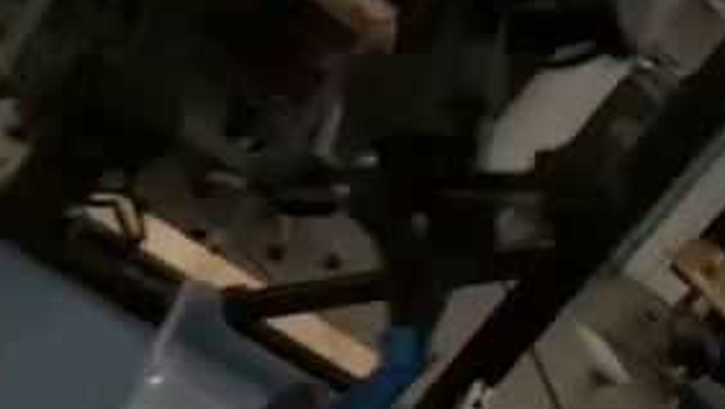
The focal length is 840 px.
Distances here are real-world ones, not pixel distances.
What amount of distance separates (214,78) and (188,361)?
2699mm

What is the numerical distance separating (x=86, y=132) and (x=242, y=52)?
266.0cm

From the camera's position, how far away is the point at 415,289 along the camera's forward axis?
1.344ft

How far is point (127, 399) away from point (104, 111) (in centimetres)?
20.0

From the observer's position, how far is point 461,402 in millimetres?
685

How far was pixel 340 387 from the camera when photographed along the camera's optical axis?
72.0cm

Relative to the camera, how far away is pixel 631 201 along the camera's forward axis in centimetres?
63.9

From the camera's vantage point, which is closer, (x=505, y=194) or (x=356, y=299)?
(x=505, y=194)

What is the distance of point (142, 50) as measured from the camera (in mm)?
614

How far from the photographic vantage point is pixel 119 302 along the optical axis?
655 mm

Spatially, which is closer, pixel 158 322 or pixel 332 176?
pixel 332 176

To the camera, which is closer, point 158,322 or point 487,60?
point 487,60

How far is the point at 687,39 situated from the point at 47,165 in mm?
5360

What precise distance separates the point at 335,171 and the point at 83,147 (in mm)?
274

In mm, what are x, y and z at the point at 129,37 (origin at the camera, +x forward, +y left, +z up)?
(615, 162, 116)

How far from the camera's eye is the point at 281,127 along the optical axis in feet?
10.374

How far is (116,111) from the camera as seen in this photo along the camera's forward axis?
60.5 centimetres

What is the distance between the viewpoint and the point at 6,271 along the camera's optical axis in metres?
0.603

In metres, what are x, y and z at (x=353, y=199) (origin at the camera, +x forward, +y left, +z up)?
(0.426, 0.004, 0.002)

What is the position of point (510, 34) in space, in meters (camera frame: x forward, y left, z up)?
(0.425, -0.076, 0.085)

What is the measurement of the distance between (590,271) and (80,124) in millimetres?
398
